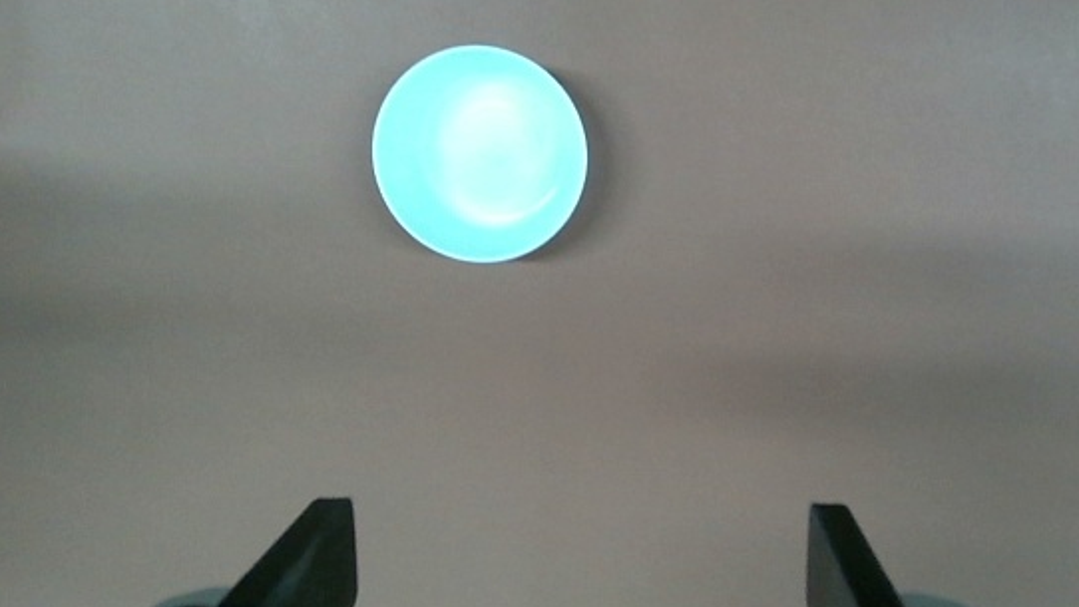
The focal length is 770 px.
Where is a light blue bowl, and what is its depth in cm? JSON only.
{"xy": [478, 132], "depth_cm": 46.1}
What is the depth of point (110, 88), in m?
0.466
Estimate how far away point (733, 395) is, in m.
0.495
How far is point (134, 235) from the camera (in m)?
0.482
